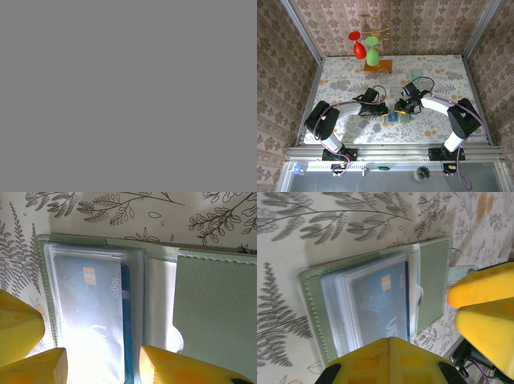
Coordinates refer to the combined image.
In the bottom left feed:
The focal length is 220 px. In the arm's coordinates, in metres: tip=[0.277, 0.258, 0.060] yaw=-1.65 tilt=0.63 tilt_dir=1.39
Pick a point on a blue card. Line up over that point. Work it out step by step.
Blue card: pixel (88, 302)
Spot straight below the gripper: (147, 311)
Gap right in the image ≈ -0.035 m
Gap up in the image ≈ 0.000 m
Image right, in the arm's axes = (cos(yaw), sin(yaw)) = (cos(-1.65), sin(-1.65)) = (-0.079, -0.997)
Image up, in the arm's axes = (-sin(yaw), cos(yaw)) = (0.997, -0.079)
Move = gap right × image right + gap up × image up = -0.035 × (-0.079, -0.997) + 0.000 × (0.997, -0.079) = (0.003, 0.035) m
New position = tip + move = (0.277, 0.258) + (0.003, 0.035) = (0.280, 0.293) m
Length of the move = √(0.003² + 0.035²) = 0.035 m
Lined up to begin with (within 0.02 m)? 0.035 ≥ 0.02, so no
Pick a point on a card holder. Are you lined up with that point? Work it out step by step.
Card holder: pixel (221, 308)
Spot straight below the gripper: (147, 311)
Gap right in the image ≈ 0.037 m
Gap up in the image ≈ 0.013 m
Image right, in the arm's axes = (cos(yaw), sin(yaw)) = (cos(-1.65), sin(-1.65)) = (-0.079, -0.997)
Image up, in the arm's axes = (-sin(yaw), cos(yaw)) = (0.997, -0.079)
Move = gap right × image right + gap up × image up = 0.037 × (-0.079, -0.997) + 0.013 × (0.997, -0.079) = (0.010, -0.038) m
New position = tip + move = (0.277, 0.258) + (0.010, -0.038) = (0.287, 0.220) m
Length of the move = √(0.010² + (-0.038)²) = 0.039 m
Lined up (within 0.02 m)? 0.039 ≥ 0.02, so no
